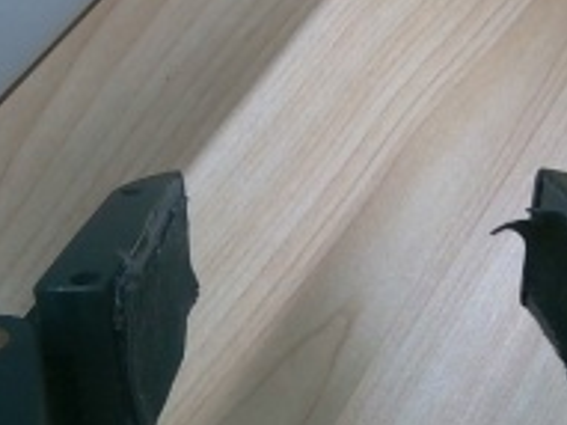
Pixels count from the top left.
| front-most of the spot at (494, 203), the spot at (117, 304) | the spot at (117, 304) |
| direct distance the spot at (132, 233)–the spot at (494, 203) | 105 millimetres |
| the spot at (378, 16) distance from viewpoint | 172 millimetres |
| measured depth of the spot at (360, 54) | 168 millimetres |
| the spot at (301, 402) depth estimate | 141 millimetres |
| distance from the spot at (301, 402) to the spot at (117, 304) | 79 millimetres |
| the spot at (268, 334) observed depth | 145 millimetres |
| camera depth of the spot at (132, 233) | 83 millimetres |
